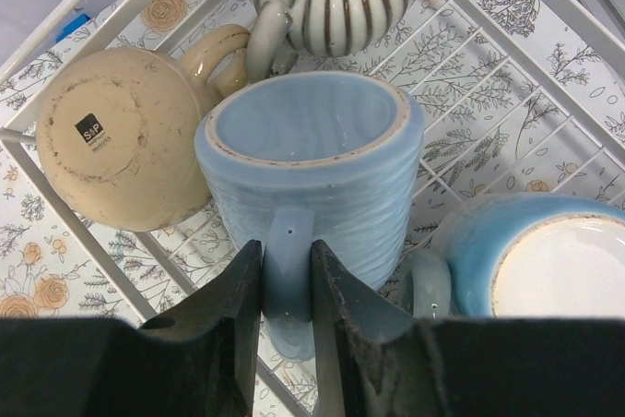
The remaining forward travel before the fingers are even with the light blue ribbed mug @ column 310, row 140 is 62 mm.
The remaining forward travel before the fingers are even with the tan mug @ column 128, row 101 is 73 mm.
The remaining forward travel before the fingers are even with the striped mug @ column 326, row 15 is 115 mm.
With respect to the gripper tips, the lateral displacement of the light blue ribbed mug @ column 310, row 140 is 11 mm to the right.
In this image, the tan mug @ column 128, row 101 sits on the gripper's left.
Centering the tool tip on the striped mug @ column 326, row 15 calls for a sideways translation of 20 mm to the right.
